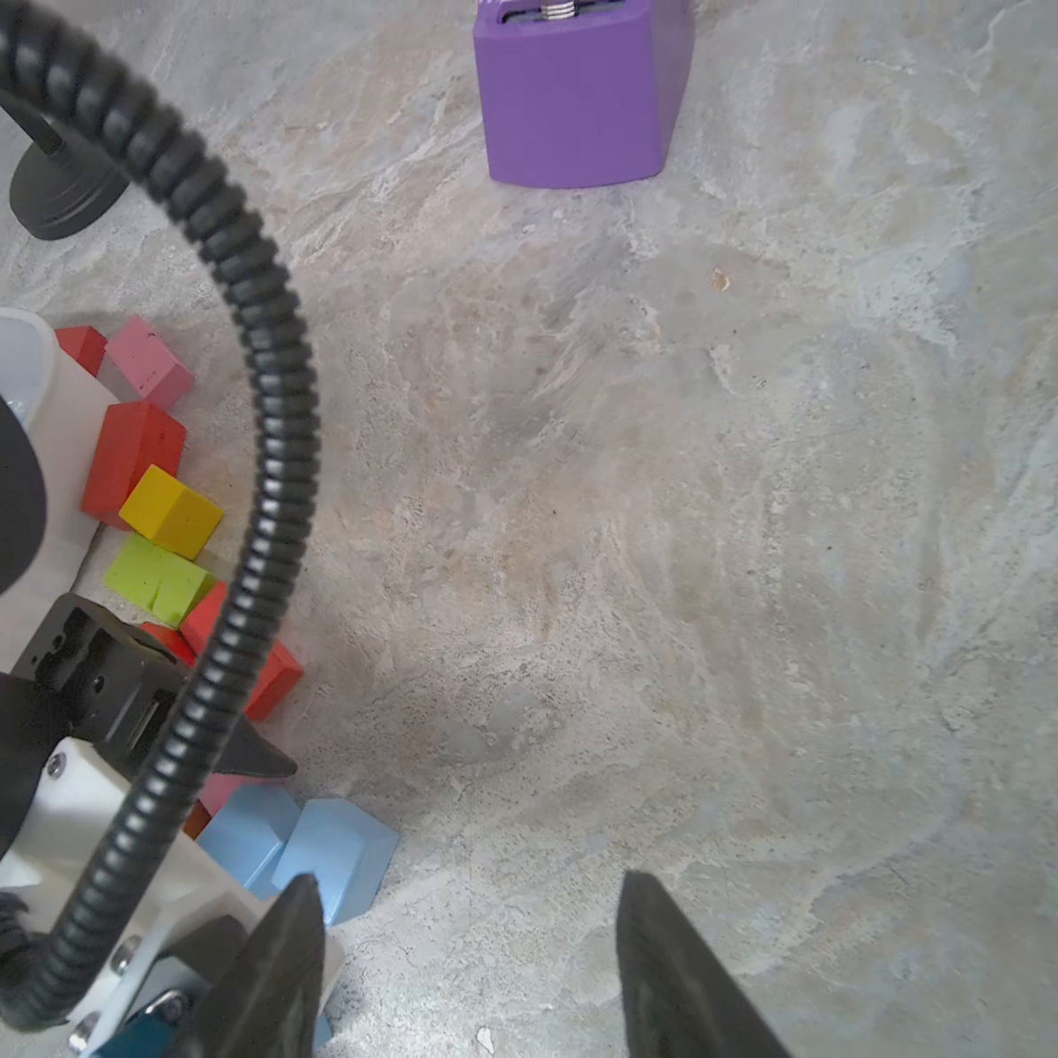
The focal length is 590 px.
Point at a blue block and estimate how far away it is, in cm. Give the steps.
Pixel: (339, 846)
Endpoints: (289, 839), (379, 884)
Span in pixels = sqrt((379 - 289)^2 + (884 - 839)^2) = 101 px
Physical span: about 3.8 cm
Depth = focal length * physical span / span in pixels = 590 * 3.8 / 101 = 22.2 cm
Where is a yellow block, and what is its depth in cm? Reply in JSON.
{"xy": [169, 512], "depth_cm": 29.6}
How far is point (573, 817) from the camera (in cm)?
22.4
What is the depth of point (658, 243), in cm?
29.2
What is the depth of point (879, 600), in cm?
21.6
